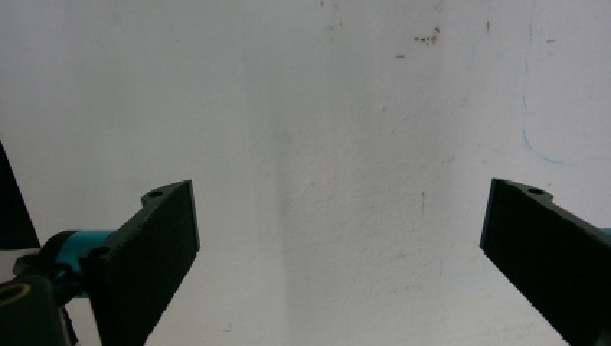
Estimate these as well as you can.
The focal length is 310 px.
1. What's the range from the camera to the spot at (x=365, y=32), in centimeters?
16.9 centimeters
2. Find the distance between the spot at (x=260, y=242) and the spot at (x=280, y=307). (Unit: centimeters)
5.1 centimeters
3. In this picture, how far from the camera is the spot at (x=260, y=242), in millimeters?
198 millimeters
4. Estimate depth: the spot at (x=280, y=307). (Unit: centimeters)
21.2 centimeters
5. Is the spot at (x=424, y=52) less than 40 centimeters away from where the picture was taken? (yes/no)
Yes
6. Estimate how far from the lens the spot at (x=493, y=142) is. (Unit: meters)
0.191 meters
